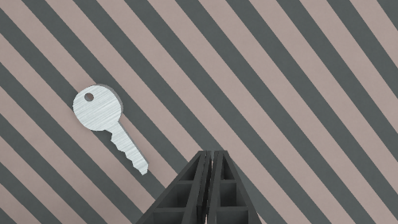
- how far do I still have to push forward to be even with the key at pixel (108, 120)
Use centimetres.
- ~4.0 centimetres.
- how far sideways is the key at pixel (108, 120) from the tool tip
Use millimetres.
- Left 48 millimetres.
